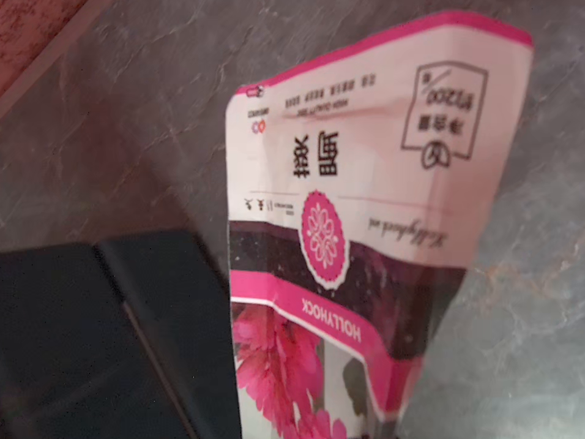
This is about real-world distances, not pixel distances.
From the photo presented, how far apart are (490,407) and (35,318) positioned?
25.8cm

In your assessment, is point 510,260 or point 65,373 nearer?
point 510,260

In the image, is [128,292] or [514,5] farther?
[128,292]

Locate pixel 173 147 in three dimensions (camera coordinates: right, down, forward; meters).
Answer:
(-0.092, -0.054, 0.360)

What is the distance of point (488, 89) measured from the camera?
0.059 m

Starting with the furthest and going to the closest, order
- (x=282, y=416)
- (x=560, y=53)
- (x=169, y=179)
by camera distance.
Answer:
(x=169, y=179)
(x=560, y=53)
(x=282, y=416)

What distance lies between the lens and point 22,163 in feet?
1.646

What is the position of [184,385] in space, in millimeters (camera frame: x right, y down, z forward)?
(-65, 98, 274)

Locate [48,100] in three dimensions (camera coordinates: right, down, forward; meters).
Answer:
(-0.234, -0.109, 0.462)

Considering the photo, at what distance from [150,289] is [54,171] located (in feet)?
0.765

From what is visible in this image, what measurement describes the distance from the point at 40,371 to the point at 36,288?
4.6cm

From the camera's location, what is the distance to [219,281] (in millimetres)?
343

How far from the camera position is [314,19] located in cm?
27.0

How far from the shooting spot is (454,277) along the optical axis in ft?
0.229

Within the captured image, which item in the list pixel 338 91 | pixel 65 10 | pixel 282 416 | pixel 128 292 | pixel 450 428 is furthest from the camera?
pixel 65 10

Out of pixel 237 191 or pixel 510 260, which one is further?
pixel 510 260

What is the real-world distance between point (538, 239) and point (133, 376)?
24.2 cm

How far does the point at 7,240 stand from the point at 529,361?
0.563 meters

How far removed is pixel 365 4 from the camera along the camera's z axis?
248mm

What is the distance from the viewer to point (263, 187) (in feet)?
0.428

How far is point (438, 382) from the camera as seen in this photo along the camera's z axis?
0.239 m

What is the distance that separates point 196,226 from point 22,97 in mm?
273

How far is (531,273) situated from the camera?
0.202 metres
